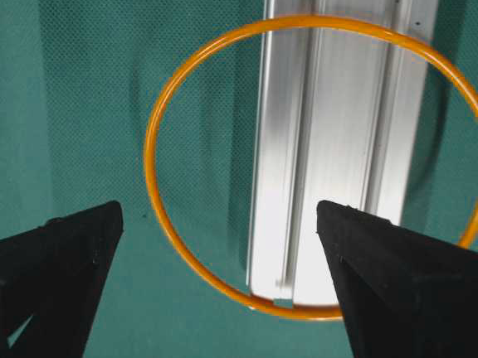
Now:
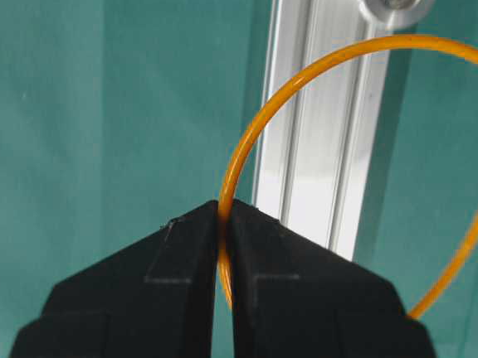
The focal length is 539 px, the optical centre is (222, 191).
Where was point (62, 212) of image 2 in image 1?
[8, 215]
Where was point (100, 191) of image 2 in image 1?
[56, 186]
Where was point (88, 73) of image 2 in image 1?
[28, 25]
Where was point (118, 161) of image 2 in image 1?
[76, 146]
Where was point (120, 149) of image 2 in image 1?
[78, 130]
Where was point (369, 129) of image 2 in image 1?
[420, 90]
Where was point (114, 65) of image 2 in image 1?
[63, 12]
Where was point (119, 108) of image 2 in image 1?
[73, 74]
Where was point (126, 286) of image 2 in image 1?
on the gripper
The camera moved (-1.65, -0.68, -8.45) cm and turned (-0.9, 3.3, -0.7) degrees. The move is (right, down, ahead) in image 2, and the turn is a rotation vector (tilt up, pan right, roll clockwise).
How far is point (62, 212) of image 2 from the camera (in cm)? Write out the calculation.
Same point in image 1: (8, 215)
Lens distortion: small
With the camera's turn undone = (8, 215) rotated by (0.9, -3.3, 0.7) degrees = (-29, 204)
Parallax in x = -29 - 62 = -91 px
Pixels from centre = -29 - 222 = -251 px
Depth = (focal length * move right - pixels from centre * move ahead) / parallax = (539 * (-1.65) - (-251) * (-8.45)) / (-91) = (-889.35 - 2120.95) / (-91) = -3010.3 / (-91) = 33.1 cm
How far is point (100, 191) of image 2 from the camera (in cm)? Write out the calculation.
Same point in image 1: (56, 186)
Lens distortion: small
With the camera's turn undone = (56, 186) rotated by (0.9, -3.3, 0.7) degrees = (21, 175)
Parallax in x = 21 - 100 = -79 px
Pixels from centre = 21 - 222 = -201 px
Depth = (focal length * move right - pixels from centre * move ahead) / parallax = (539 * (-1.65) - (-201) * (-8.45)) / (-79) = (-889.35 - 1698.45) / (-79) = -2587.8 / (-79) = 32.8 cm
